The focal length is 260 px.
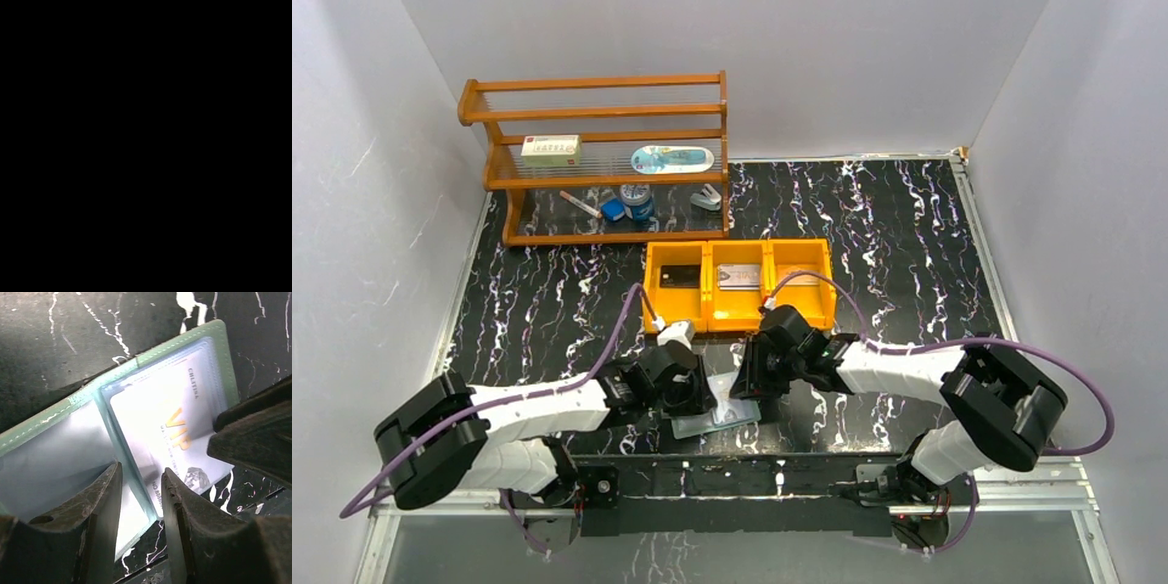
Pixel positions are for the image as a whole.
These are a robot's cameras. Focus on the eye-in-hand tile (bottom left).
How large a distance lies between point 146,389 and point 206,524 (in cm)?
9.1

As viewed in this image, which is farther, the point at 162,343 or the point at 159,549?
the point at 159,549

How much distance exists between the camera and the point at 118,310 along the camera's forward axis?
12.8cm

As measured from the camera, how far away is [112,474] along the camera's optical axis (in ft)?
0.421

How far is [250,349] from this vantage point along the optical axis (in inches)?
7.04

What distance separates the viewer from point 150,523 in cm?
18.2

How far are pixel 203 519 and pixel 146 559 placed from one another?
13.6 cm

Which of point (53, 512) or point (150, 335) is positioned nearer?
point (53, 512)

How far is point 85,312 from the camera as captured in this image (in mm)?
121

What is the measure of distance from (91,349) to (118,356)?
0.049 ft

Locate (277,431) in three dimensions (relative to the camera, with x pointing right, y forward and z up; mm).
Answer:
(60, 120, 3)

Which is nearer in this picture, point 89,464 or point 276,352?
point 89,464

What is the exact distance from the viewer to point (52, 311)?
0.115m

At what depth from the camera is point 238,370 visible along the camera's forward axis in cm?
17.9

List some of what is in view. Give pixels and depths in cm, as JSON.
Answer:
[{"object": "card holder", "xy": [30, 468], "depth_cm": 12.8}, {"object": "pale credit card", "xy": [164, 414], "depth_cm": 15.5}]

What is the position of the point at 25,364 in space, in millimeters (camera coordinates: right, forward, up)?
(-53, 116, 33)

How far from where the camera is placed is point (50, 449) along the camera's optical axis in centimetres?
13.0

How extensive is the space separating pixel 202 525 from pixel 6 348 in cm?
10.4
